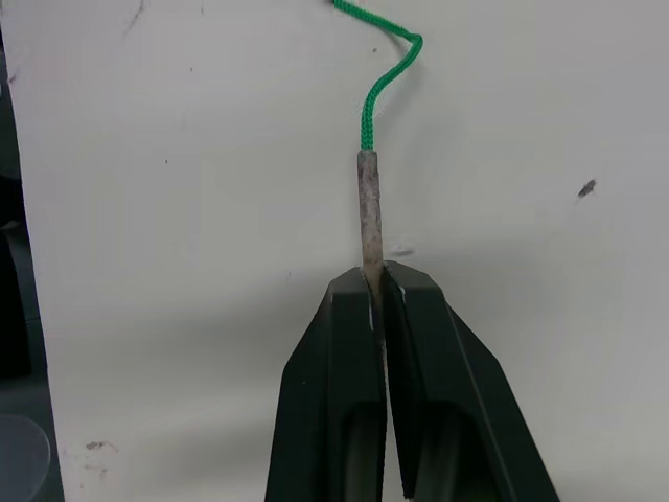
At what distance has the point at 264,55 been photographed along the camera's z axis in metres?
0.12

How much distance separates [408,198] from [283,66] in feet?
0.18

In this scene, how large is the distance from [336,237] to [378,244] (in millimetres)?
15

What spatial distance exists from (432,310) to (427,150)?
0.06 m

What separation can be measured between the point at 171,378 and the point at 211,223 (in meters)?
0.04

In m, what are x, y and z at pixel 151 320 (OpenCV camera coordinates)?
(-0.050, 0.020, 0.111)

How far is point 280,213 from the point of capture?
114mm

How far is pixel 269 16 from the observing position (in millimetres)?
123

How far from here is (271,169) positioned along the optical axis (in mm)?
116

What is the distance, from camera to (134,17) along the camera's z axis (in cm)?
12.5

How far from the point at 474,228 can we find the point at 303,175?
1.95 inches

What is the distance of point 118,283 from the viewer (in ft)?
0.36

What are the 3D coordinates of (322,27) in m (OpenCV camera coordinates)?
(-0.004, -0.066, 0.122)

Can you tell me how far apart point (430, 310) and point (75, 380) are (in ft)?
0.32

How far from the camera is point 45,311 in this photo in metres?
0.11

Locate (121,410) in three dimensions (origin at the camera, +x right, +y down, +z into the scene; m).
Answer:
(-0.056, 0.043, 0.107)

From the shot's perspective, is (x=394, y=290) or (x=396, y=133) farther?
(x=396, y=133)

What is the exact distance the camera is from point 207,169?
11.7 centimetres

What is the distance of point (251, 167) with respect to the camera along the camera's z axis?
4.59 inches

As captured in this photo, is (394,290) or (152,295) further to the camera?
(152,295)

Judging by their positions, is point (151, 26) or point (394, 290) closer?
point (394, 290)
